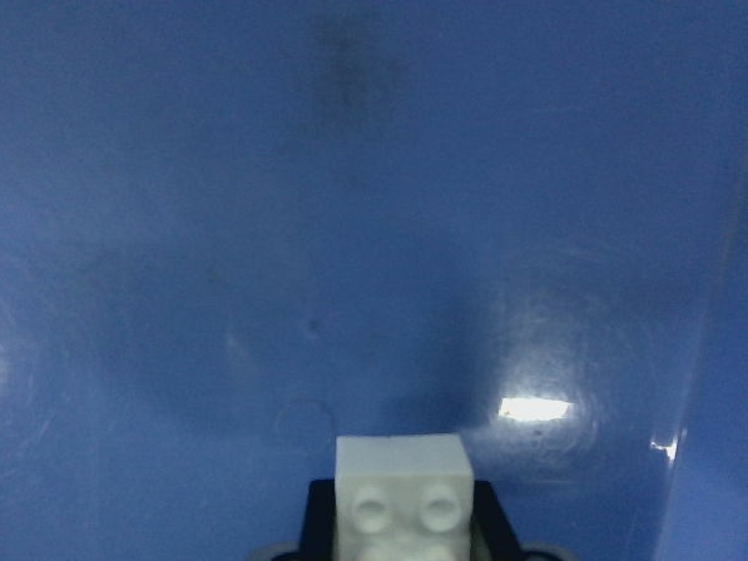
- How far am I from the white block at pixel (402, 487), measured at the fingertips? A rough figure will do.
- 3 cm
